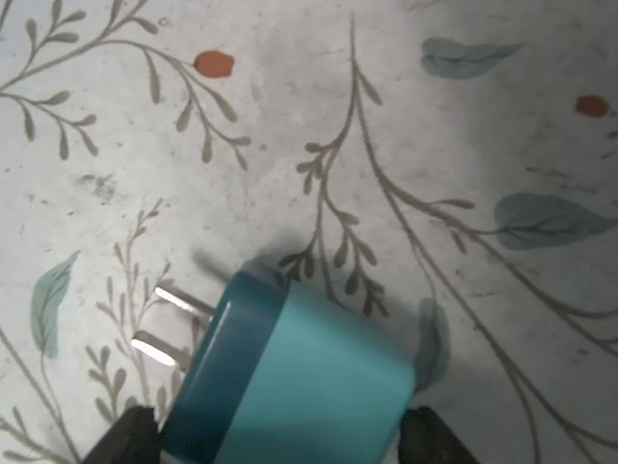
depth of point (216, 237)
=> approximately 11.8 cm
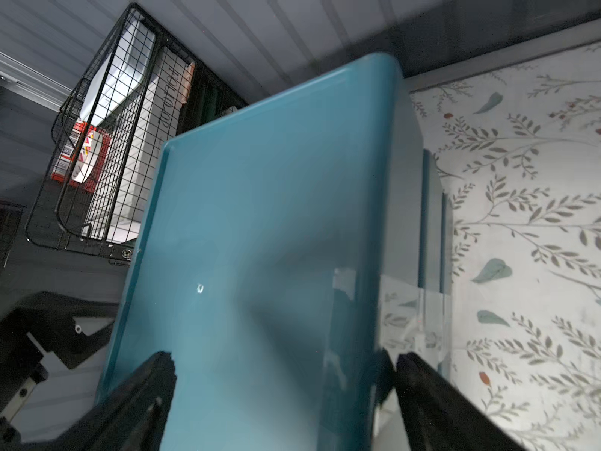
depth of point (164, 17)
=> approximately 33.7 cm
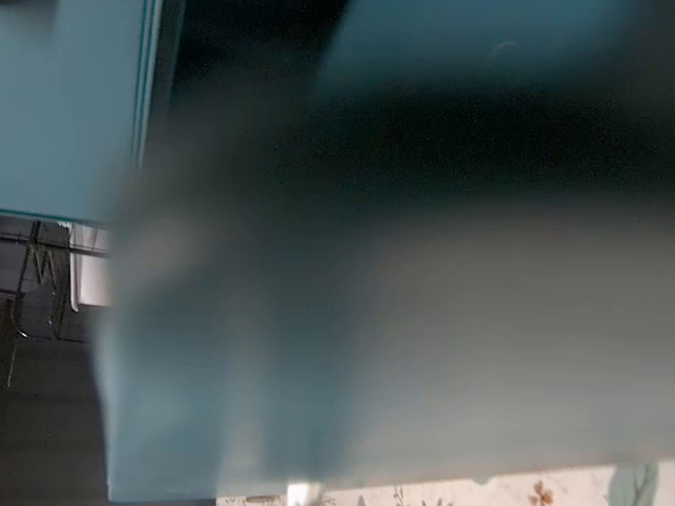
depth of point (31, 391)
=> approximately 60.4 cm
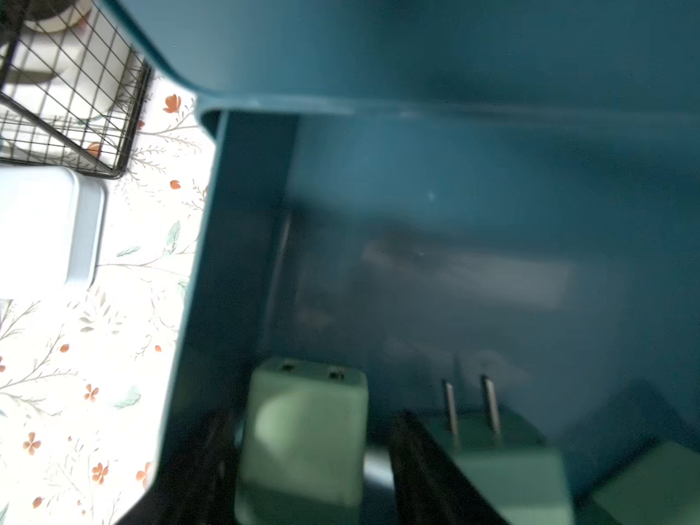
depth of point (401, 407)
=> approximately 11.4 cm
